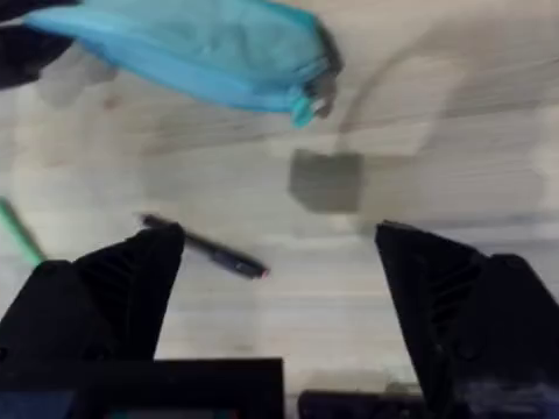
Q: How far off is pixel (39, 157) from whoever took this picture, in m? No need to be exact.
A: 0.44 m
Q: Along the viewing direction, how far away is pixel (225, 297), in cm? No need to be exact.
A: 42 cm
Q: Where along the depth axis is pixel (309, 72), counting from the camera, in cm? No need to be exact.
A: 29 cm
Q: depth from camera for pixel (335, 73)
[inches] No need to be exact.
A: 13 in
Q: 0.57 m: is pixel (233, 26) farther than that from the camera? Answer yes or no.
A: no
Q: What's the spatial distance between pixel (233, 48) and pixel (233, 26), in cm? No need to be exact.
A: 2 cm
